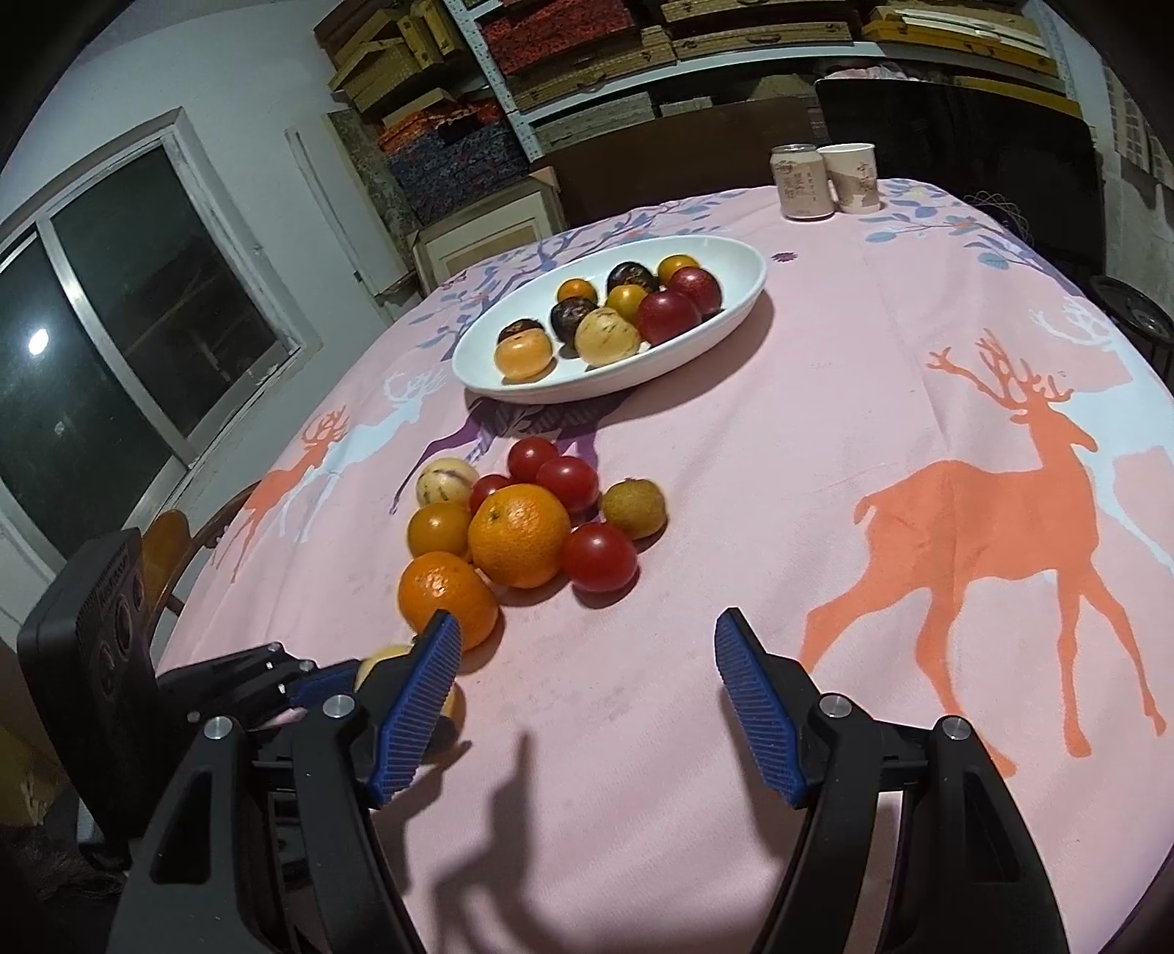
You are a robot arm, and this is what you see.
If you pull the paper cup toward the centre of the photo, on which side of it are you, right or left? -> Left
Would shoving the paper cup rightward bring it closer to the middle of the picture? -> No
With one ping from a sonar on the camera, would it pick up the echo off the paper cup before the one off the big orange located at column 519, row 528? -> No
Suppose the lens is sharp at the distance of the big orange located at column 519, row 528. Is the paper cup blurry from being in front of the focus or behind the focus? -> Behind the focus
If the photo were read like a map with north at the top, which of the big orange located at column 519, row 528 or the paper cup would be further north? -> The paper cup
